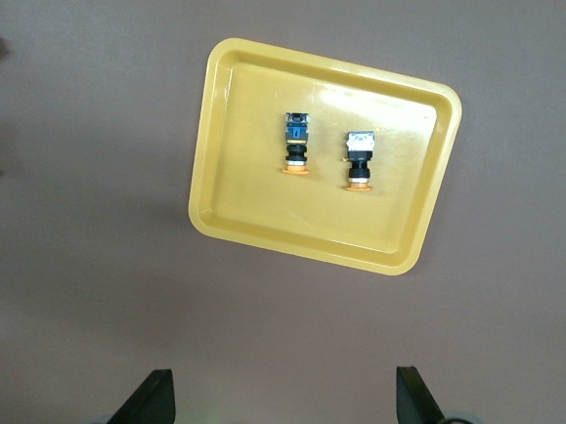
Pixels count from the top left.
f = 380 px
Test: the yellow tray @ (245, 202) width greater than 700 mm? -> No
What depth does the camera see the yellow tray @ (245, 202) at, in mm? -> 552
